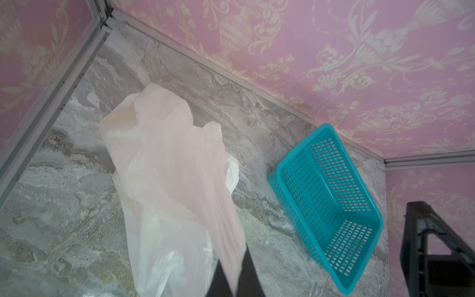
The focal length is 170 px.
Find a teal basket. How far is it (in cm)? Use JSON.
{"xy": [317, 185], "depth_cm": 57.0}
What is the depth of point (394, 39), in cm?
33.8
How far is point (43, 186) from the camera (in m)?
0.307
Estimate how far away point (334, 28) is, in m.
0.349
